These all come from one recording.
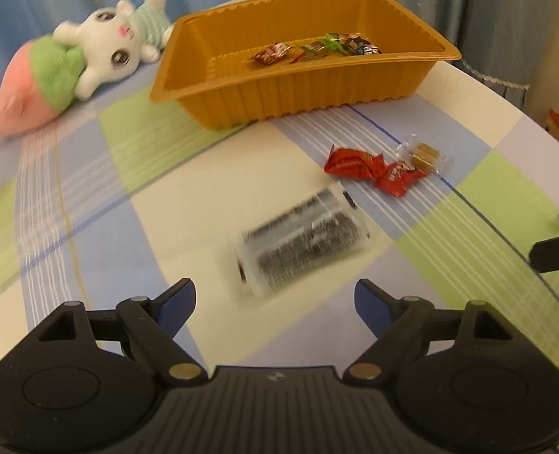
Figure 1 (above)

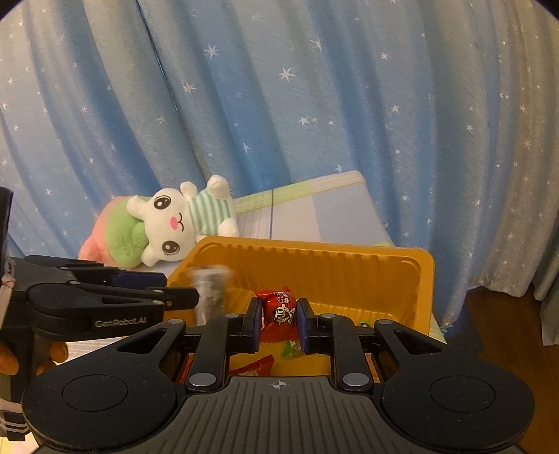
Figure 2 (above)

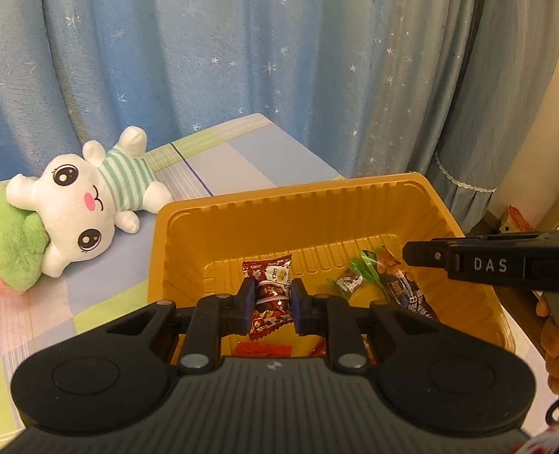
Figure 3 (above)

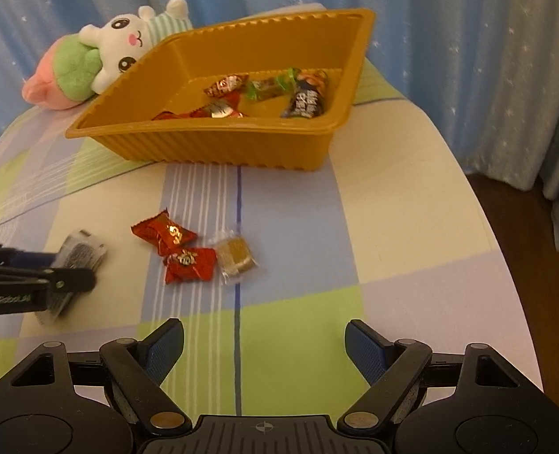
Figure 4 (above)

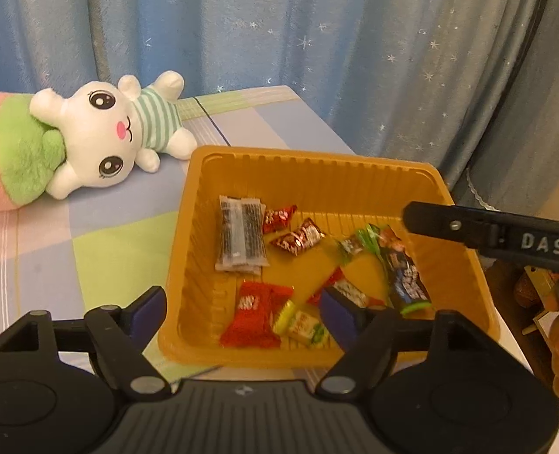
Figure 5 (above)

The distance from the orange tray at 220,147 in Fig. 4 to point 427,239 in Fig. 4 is 16.4 cm.
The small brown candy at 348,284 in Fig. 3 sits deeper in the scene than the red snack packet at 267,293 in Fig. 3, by 9.2 cm.
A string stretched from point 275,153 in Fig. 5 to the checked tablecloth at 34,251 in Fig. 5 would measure 28.1 cm.
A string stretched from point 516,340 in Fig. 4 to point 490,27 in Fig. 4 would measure 92.6 cm.
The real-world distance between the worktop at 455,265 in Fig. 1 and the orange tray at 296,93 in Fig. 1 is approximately 18.8 cm.
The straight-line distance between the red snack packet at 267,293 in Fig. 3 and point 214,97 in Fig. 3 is 43.5 cm.
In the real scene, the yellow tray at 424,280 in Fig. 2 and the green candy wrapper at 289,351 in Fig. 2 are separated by 13.8 cm, point to point.
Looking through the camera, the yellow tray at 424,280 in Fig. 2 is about 17.9 cm away.
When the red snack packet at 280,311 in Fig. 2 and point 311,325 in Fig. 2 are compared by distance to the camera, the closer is point 311,325 in Fig. 2.
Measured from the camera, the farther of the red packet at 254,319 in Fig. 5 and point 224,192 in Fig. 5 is point 224,192 in Fig. 5.
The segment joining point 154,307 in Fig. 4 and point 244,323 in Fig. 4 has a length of 6.9 cm.
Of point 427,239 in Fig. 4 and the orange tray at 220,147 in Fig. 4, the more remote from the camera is the orange tray at 220,147 in Fig. 4.
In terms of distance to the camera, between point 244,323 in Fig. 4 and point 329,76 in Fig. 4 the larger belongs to point 329,76 in Fig. 4.
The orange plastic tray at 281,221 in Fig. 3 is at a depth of 25.5 cm.
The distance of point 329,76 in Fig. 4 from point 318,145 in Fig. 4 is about 15.6 cm.
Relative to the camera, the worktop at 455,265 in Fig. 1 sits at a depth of 18.6 cm.
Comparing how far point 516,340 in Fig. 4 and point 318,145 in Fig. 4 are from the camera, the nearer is point 516,340 in Fig. 4.
